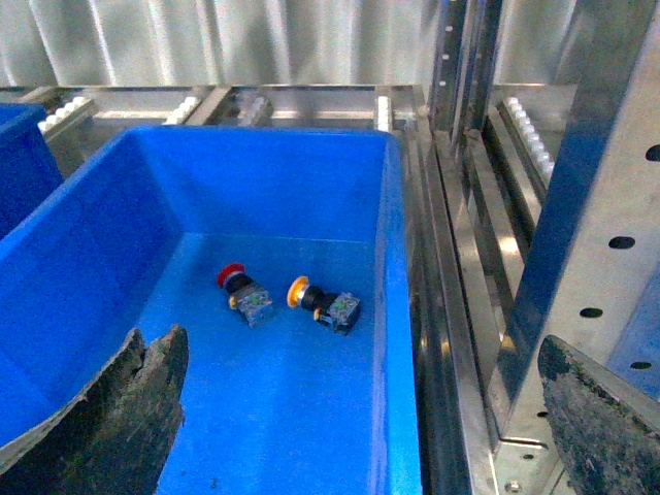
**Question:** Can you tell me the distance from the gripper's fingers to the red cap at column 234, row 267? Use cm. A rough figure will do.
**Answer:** About 44 centimetres

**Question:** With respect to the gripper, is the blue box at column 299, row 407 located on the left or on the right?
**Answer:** Left

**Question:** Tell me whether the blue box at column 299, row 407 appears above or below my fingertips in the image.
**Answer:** Below

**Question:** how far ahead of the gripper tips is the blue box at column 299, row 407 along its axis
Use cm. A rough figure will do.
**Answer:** About 20 centimetres

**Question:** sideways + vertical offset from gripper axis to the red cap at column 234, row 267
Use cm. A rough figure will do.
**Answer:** 13 centimetres to the left and 21 centimetres down

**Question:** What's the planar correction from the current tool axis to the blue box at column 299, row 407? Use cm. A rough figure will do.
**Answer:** 4 centimetres to the left and 27 centimetres down

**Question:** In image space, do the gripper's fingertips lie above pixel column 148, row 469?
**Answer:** Yes

